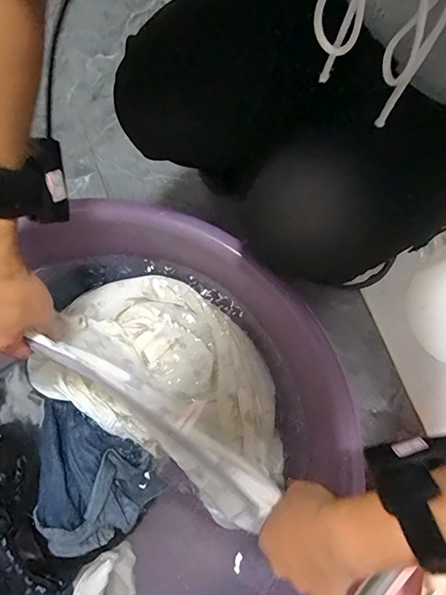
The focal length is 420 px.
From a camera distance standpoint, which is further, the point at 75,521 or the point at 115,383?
the point at 75,521

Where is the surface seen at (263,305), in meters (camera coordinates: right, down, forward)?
(0.048, 0.009, 0.488)

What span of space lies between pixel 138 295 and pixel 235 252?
149mm

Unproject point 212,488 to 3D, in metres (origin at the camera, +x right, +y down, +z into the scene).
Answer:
(-0.012, 0.211, 0.459)

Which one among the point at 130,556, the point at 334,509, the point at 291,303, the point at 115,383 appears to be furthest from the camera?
the point at 130,556

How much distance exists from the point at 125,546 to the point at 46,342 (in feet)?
0.948

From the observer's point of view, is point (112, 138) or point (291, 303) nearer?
point (291, 303)

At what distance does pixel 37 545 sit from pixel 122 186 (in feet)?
1.700

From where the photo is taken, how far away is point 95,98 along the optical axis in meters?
0.731

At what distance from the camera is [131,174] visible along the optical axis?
2.289 feet

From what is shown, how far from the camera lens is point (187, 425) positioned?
0.387 meters

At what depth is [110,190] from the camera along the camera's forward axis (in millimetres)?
693

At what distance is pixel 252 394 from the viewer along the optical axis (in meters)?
0.514

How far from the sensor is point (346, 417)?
442mm

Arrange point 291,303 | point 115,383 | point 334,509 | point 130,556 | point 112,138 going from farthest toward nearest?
point 112,138
point 130,556
point 291,303
point 115,383
point 334,509

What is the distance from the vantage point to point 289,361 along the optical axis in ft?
1.637

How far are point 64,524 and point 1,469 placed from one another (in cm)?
10.6

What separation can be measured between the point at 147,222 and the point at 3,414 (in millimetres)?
297

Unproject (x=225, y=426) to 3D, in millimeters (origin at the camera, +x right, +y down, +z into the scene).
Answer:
(3, 158, 509)

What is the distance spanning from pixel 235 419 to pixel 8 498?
11.07 inches

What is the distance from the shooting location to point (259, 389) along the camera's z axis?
1.686ft

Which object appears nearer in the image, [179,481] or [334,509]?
[334,509]

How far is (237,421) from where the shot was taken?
1.667ft
